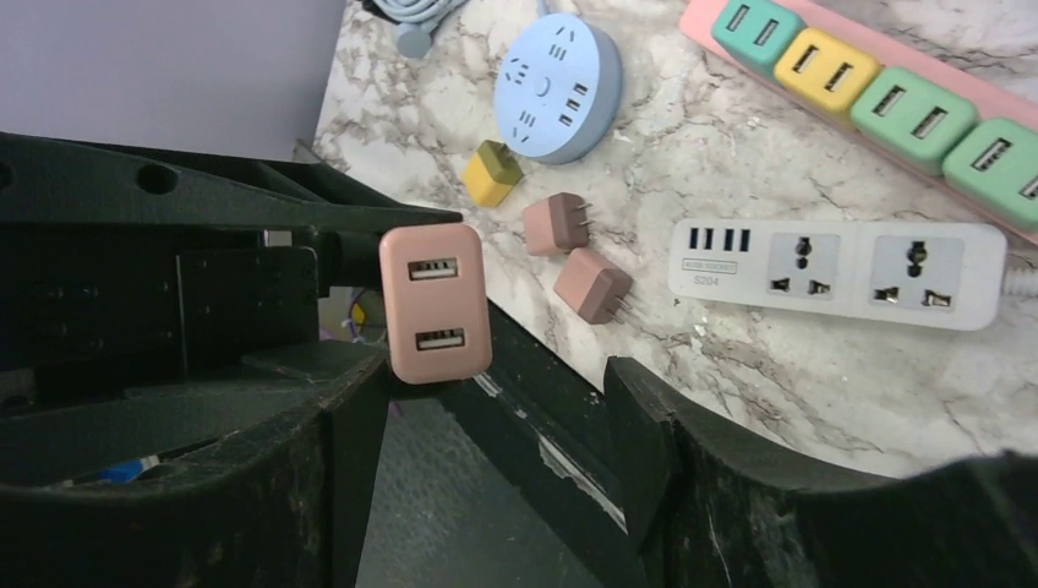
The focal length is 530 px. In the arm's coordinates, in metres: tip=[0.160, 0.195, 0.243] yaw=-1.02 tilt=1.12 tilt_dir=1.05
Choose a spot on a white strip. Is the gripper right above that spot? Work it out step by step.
White strip: at (845, 271)
Going straight down, the gripper lands at: (498, 362)
Error right in the image ≈ 0.043 m
Error up in the image ≈ 0.035 m
Image right, in the arm's axes = (cos(yaw), sin(yaw)) = (cos(-1.02), sin(-1.02)) = (0.523, -0.852)
Image up, in the arm's axes = (-sin(yaw), cos(yaw)) = (0.852, 0.523)
Move = error right * image right + error up * image up = 0.043 * (0.523, -0.852) + 0.035 * (0.852, 0.523) = (0.052, -0.018) m
New position = tip + move = (0.160, 0.195) + (0.052, -0.018) = (0.212, 0.177) m
Length of the move = sqrt(0.052^2 + (-0.018)^2) = 0.055 m
Lined up (within 0.02 m)? 0.055 >= 0.02, so no
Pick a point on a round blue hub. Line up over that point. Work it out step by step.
Round blue hub: at (557, 74)
Going straight down, the gripper lands at: (498, 362)
Error right in the image ≈ -0.142 m (measured in the arm's xy plane; from this camera angle, the point appears right of the landing spot)
Error up in the image ≈ 0.194 m
Image right, in the arm's axes = (cos(yaw), sin(yaw)) = (cos(-1.02), sin(-1.02)) = (0.523, -0.852)
Image up, in the arm's axes = (-sin(yaw), cos(yaw)) = (0.852, 0.523)
Move = error right * image right + error up * image up = -0.142 * (0.523, -0.852) + 0.194 * (0.852, 0.523) = (0.091, 0.222) m
New position = tip + move = (0.160, 0.195) + (0.091, 0.222) = (0.251, 0.417) m
Length of the move = sqrt(0.091^2 + 0.222^2) = 0.240 m
Already lined up (within 0.02 m)? 0.240 >= 0.02, so no
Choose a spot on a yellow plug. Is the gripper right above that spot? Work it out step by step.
Yellow plug: at (491, 172)
Going straight down, the gripper lands at: (498, 362)
Error right in the image ≈ -0.220 m
Error up in the image ≈ 0.135 m
Image right, in the arm's axes = (cos(yaw), sin(yaw)) = (cos(-1.02), sin(-1.02)) = (0.523, -0.852)
Image up, in the arm's axes = (-sin(yaw), cos(yaw)) = (0.852, 0.523)
Move = error right * image right + error up * image up = -0.220 * (0.523, -0.852) + 0.135 * (0.852, 0.523) = (0.000, 0.258) m
New position = tip + move = (0.160, 0.195) + (0.000, 0.258) = (0.160, 0.453) m
Length of the move = sqrt(0.000^2 + 0.258^2) = 0.258 m
Lined up (within 0.02 m)? 0.258 >= 0.02, so no
